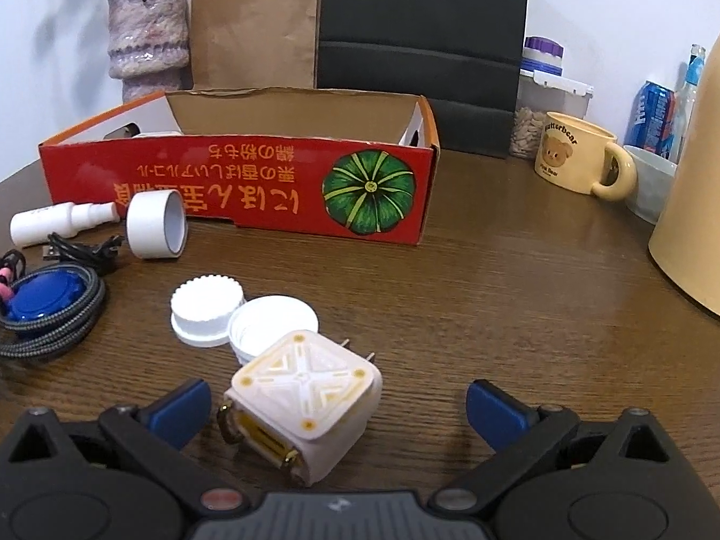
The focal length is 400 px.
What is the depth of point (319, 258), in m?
0.26
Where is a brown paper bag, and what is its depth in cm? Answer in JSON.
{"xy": [254, 9], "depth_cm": 45.3}
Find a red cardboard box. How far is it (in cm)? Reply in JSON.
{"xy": [344, 164], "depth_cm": 24.0}
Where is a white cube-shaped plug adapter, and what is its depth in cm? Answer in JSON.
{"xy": [302, 403], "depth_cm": 12.5}
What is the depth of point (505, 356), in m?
0.19
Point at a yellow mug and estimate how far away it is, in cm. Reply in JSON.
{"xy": [575, 157], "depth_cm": 37.9}
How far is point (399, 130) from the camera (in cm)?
43.6
